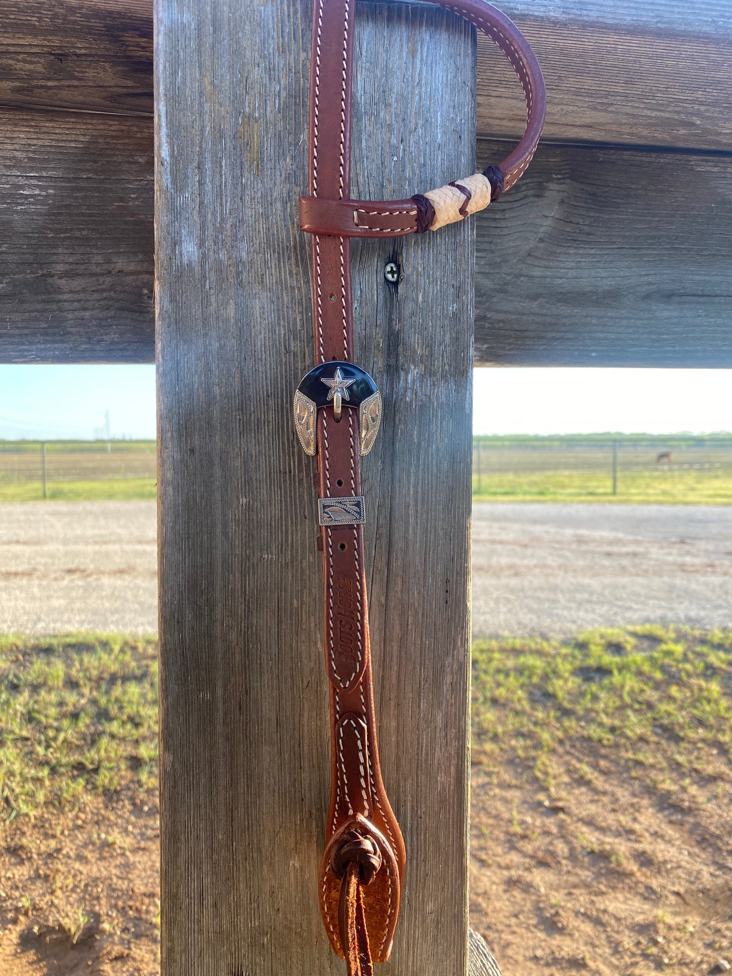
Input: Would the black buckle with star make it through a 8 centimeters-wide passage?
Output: Yes.
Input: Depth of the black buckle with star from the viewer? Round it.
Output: About 35 centimeters.
